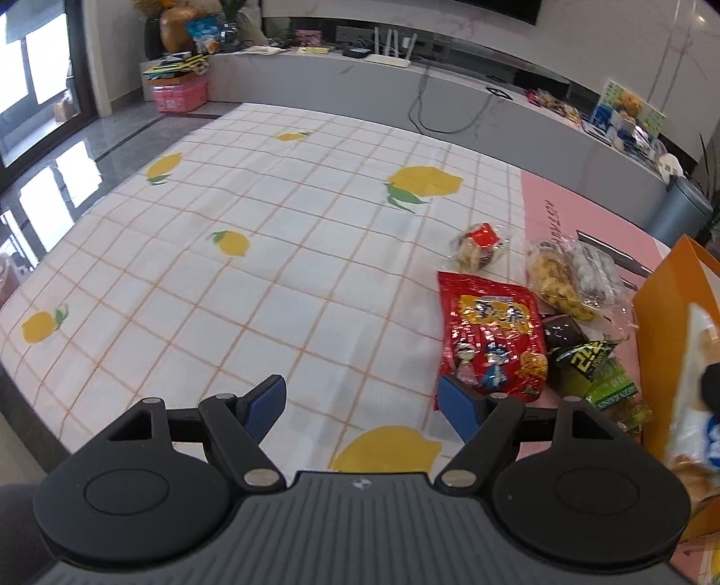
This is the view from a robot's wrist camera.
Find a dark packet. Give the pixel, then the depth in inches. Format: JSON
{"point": [585, 356], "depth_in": 8.0}
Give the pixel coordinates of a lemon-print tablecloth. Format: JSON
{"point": [270, 270]}
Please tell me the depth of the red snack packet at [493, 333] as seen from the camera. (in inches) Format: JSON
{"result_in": 8.7}
